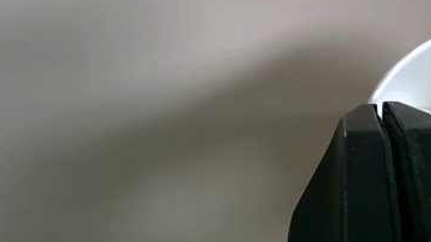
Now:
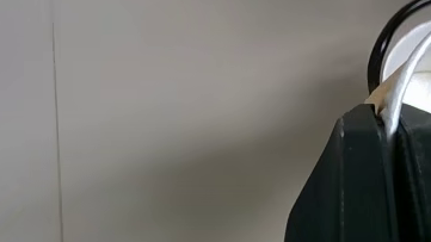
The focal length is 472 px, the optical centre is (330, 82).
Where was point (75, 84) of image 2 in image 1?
out of view
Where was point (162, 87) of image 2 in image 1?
out of view
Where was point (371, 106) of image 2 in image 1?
on the gripper
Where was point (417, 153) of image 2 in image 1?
on the gripper
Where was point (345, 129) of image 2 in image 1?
on the gripper
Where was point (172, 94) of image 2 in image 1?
out of view
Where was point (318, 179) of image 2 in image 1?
on the gripper
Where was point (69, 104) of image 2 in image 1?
out of view
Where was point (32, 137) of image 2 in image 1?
out of view
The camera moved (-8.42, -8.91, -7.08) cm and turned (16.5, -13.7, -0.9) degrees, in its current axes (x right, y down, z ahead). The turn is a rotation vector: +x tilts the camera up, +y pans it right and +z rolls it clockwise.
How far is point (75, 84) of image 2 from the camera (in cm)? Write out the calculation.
Same point in image 1: out of view, so can't triangulate
Depth by eye: about 38.2 cm
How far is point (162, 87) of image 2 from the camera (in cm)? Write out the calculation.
Same point in image 1: out of view, so can't triangulate
Depth by eye: about 36.9 cm
